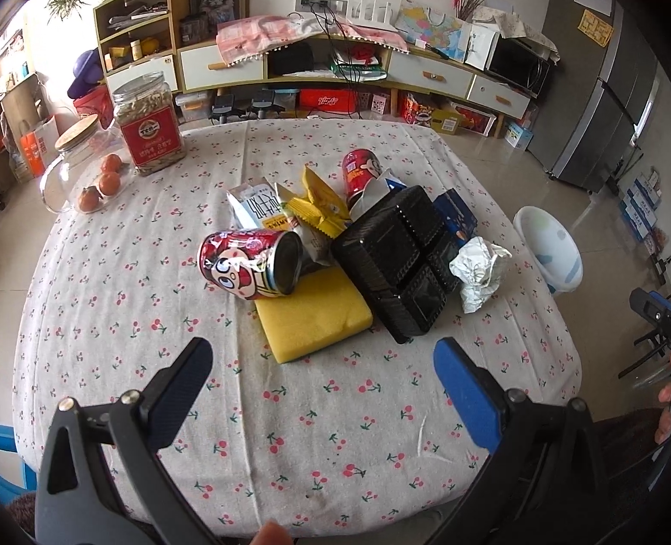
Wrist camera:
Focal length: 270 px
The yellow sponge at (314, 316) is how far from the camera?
0.209 m

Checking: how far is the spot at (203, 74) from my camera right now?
0.792 m

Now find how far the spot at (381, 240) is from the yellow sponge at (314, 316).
0.080 m

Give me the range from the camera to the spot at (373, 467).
0.170 m

